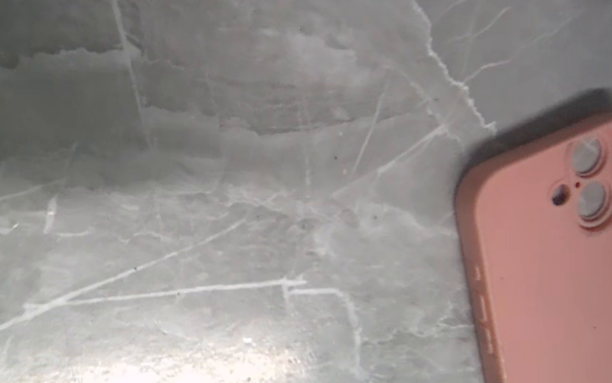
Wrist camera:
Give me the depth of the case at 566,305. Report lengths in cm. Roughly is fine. About 24 centimetres.
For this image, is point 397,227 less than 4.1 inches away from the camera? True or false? False.
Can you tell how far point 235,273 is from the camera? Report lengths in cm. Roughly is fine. About 17 centimetres.
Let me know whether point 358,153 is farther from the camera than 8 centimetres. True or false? True.
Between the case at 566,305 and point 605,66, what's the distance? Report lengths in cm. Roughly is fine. About 9 centimetres.
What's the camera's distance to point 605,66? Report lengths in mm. About 229 millimetres.
